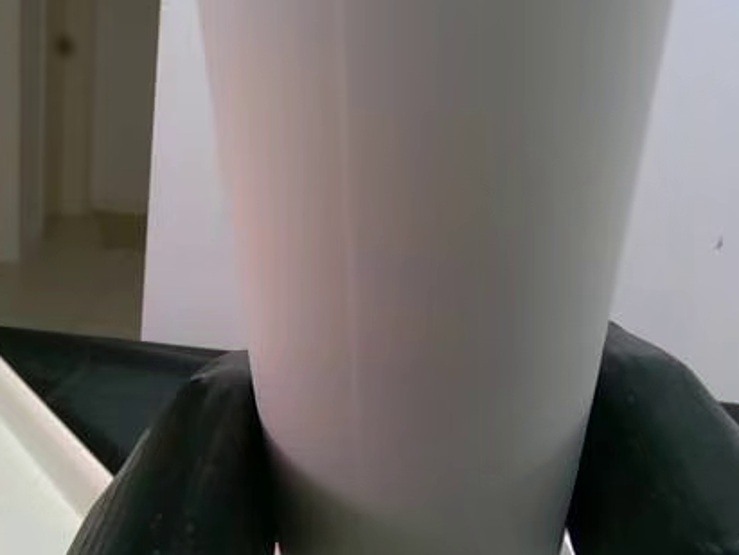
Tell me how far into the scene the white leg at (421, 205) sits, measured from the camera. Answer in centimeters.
5.4cm.
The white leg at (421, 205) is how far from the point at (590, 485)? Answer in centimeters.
3.6cm.
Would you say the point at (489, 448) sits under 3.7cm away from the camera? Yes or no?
No.
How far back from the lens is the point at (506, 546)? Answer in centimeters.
7.0cm.
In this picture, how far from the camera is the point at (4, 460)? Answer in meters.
0.360m.
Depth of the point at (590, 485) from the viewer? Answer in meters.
0.072m.
